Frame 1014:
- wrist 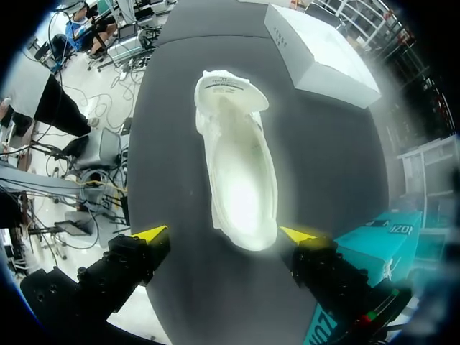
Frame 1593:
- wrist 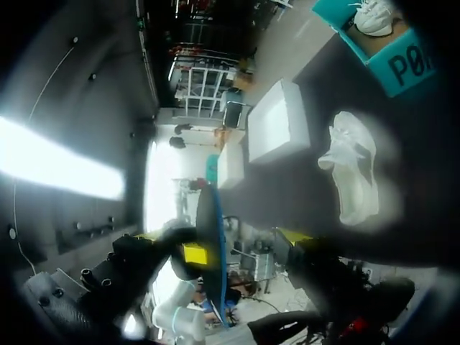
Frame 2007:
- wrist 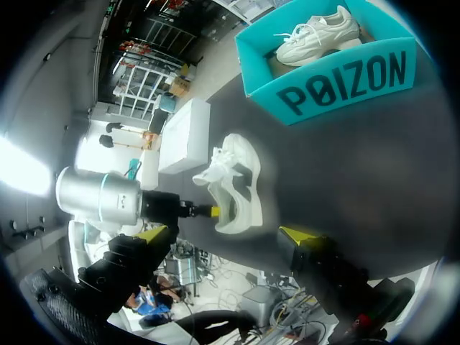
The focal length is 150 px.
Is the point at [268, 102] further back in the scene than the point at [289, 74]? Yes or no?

Yes

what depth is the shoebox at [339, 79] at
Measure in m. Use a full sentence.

The shoebox at [339, 79] appears at a camera distance of 0.171 meters.

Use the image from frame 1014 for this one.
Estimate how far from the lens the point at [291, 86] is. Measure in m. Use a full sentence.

In camera coordinates, the point at [291, 86] has a depth of 0.290 meters.

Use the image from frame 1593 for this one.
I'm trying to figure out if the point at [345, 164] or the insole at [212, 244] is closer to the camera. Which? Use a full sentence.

When the point at [345, 164] and the insole at [212, 244] are compared by distance to the camera, the closer is the insole at [212, 244].

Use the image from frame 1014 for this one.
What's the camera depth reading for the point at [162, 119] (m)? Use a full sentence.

In camera coordinates, the point at [162, 119] has a depth of 0.266 meters.

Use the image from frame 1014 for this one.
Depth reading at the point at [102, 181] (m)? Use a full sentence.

The camera is separated from the point at [102, 181] by 0.793 meters.

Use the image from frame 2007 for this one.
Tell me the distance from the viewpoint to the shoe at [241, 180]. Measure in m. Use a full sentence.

The distance between the lens and the shoe at [241, 180] is 0.389 meters.

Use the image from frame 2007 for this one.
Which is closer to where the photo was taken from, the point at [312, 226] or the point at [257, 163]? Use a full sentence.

In the comparison between the point at [312, 226] and the point at [257, 163], the closer to the camera is the point at [312, 226].

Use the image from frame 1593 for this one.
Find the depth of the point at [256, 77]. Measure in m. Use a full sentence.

Along the camera's viewing axis, the point at [256, 77] is 2.675 meters out.

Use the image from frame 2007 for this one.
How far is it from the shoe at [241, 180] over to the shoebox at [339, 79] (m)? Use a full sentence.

The shoebox at [339, 79] lies at a distance from the shoe at [241, 180] of about 0.326 meters.

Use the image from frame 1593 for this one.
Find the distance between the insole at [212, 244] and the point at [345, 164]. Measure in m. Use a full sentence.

Taking depth into account, the insole at [212, 244] and the point at [345, 164] are 0.290 meters apart.

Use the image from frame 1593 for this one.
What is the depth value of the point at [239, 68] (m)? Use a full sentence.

Along the camera's viewing axis, the point at [239, 68] is 2.786 meters out.

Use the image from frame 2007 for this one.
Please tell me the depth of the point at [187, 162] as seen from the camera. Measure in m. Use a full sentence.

Looking through the camera, the point at [187, 162] is about 0.621 meters away.

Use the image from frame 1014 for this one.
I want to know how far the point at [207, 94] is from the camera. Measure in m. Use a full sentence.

The image puts the point at [207, 94] at a depth of 0.120 meters.

